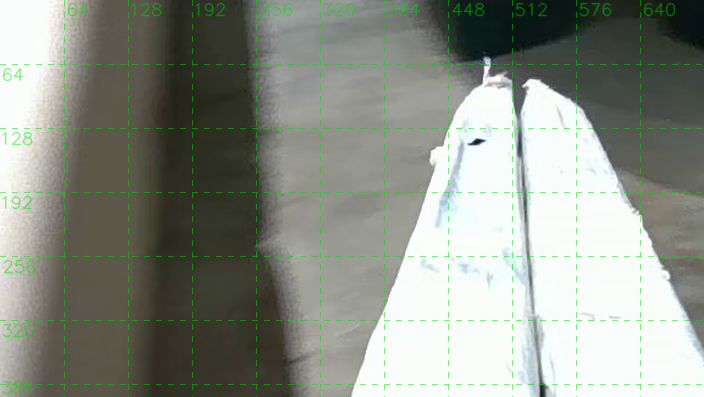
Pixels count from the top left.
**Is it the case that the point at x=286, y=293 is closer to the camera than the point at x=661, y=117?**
Yes.

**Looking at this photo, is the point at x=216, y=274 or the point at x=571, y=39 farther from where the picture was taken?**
The point at x=571, y=39 is farther.

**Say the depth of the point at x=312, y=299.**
It's about 92.8 centimetres away.

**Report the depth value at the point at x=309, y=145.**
It's roughly 110.8 centimetres from the lens.

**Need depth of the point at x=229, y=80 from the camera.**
The point at x=229, y=80 sits about 122.0 centimetres away.

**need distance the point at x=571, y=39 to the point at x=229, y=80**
55.1 centimetres

